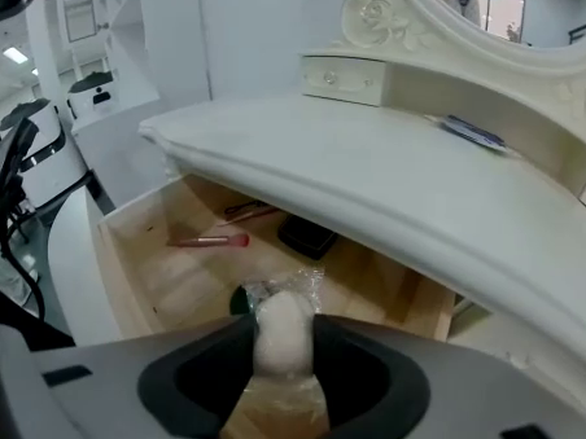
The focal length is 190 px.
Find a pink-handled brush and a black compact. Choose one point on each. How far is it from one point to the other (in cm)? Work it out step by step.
Pink-handled brush: at (209, 242), depth ≈ 24.8 cm
Black compact: at (309, 237), depth ≈ 23.4 cm
Gap in the image plane ≈ 12.9 cm
Depth gap = 24.8 − 23.4 = 1.4 cm
Total distance = √(gap in the image plane² + depth gap²) = √(12.9² + 1.4²) = 13.0 cm
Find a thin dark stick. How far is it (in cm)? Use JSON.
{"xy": [245, 209], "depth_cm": 29.5}
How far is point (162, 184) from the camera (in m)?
0.223
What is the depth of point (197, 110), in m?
0.295
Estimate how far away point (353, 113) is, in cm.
24.9
